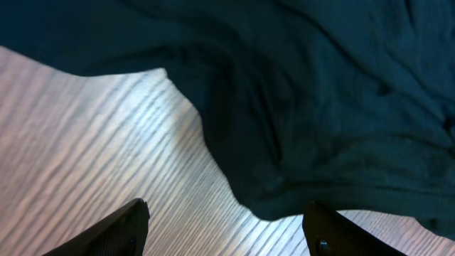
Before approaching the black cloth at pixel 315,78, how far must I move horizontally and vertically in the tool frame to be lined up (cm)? Move the gripper 6.7 cm right and 3.2 cm up.
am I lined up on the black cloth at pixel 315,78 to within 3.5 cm nope
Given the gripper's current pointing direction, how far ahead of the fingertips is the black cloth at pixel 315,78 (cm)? The black cloth at pixel 315,78: 10.2 cm.
